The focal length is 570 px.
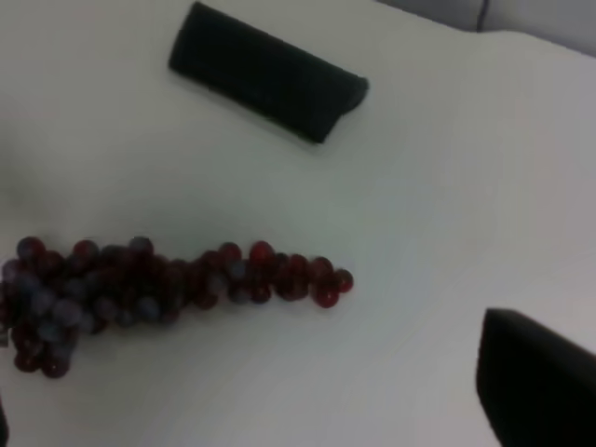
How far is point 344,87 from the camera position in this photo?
18.41 inches

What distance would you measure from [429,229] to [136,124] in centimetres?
26.6

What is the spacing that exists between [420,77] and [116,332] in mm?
337

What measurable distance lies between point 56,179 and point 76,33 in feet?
0.500

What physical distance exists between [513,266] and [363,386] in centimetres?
14.8

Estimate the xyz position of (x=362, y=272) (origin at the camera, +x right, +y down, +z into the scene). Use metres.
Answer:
(0.046, 0.029, 0.442)

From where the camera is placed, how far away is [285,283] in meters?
0.418

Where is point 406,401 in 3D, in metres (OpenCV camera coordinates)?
(0.072, 0.116, 0.401)

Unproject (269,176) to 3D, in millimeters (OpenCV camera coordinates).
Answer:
(-28, -50, 480)

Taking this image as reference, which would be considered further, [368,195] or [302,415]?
[368,195]

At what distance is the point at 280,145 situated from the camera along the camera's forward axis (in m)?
0.492

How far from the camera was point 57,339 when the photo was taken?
0.394 meters

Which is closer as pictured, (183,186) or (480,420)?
(480,420)

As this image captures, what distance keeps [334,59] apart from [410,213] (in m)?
0.170

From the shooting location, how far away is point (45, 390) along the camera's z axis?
41.1 cm

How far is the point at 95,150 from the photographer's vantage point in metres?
0.491

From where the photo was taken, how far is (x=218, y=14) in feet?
1.634

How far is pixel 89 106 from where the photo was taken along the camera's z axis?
508 millimetres

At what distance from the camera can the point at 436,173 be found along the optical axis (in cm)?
47.5

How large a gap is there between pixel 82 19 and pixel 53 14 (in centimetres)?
2.9
